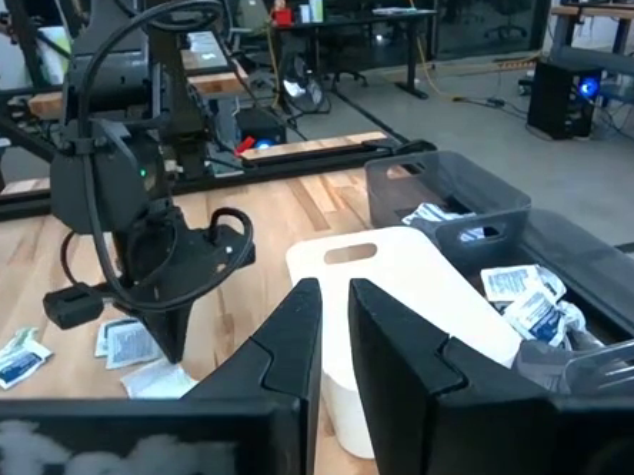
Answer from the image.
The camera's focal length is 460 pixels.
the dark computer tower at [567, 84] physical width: 0.40 m
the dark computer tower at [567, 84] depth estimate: 2.93 m
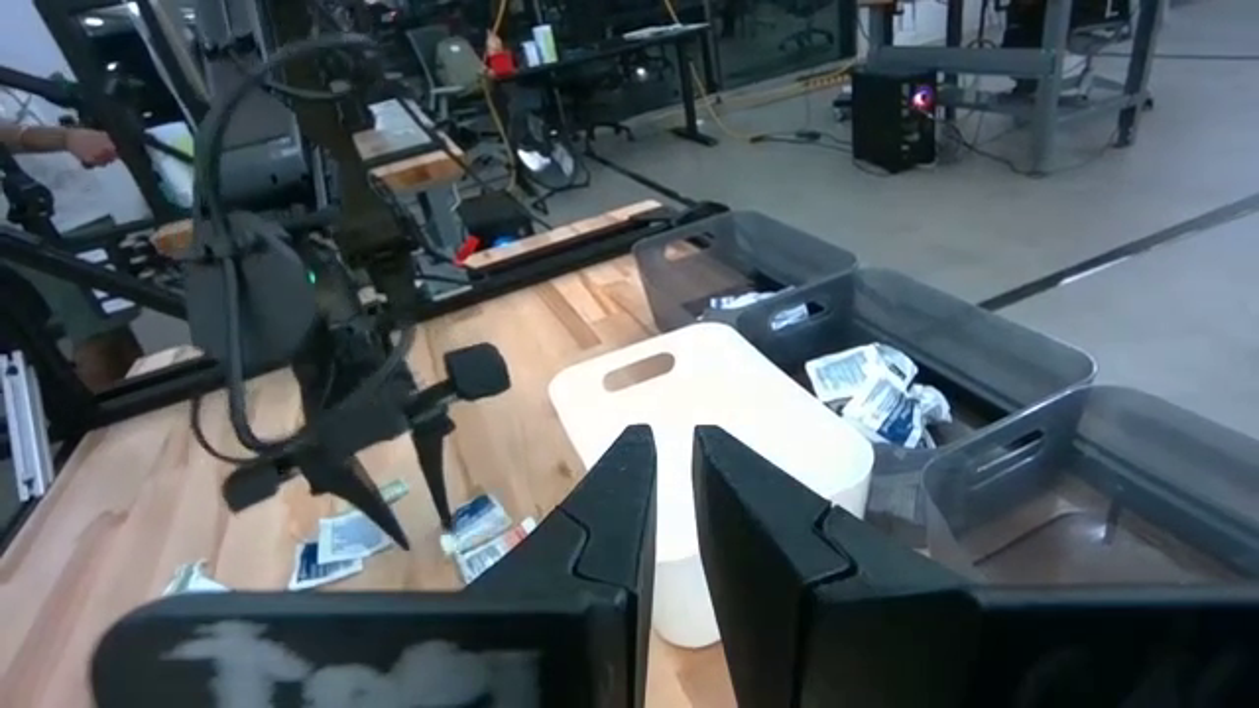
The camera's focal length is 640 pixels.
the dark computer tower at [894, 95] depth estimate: 3.02 m
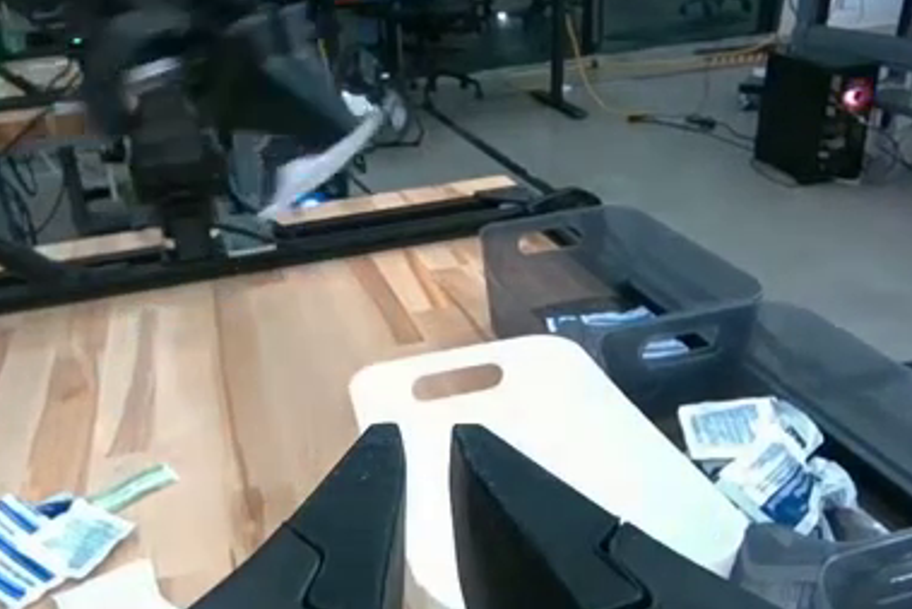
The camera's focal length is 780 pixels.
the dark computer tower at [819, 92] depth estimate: 2.93 m
